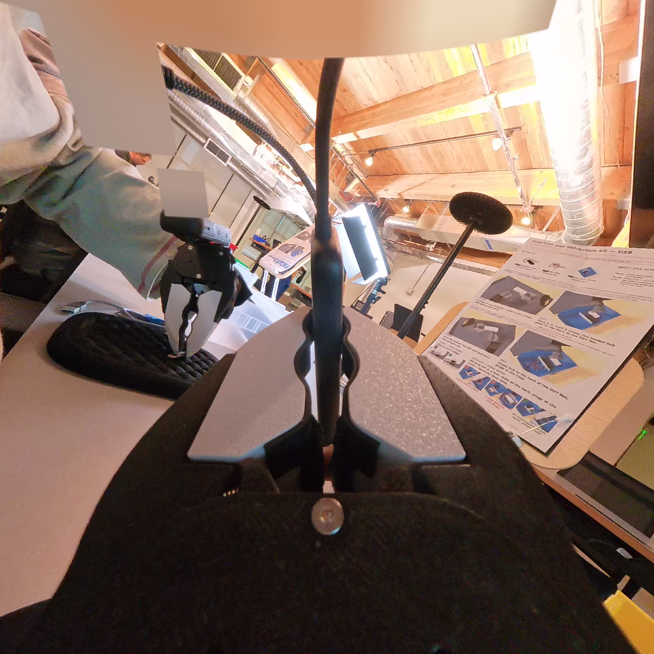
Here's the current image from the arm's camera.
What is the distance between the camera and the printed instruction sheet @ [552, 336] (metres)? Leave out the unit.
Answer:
0.510
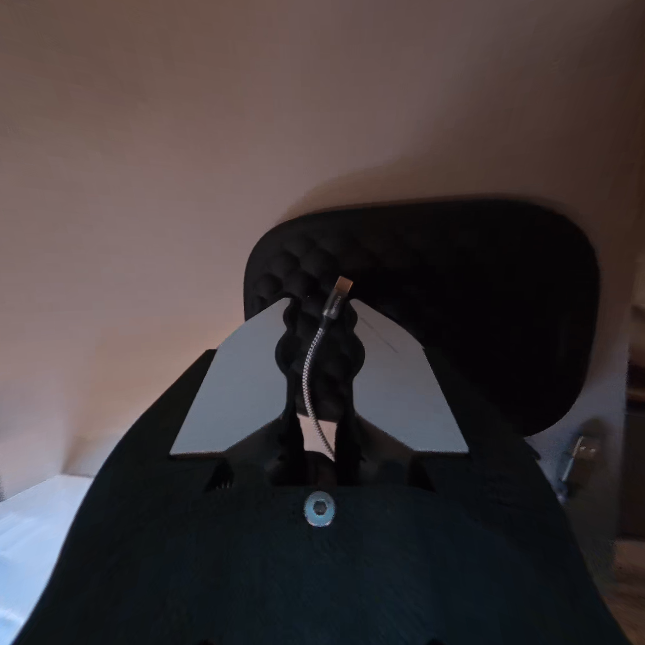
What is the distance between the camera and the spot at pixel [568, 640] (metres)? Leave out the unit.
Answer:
0.036
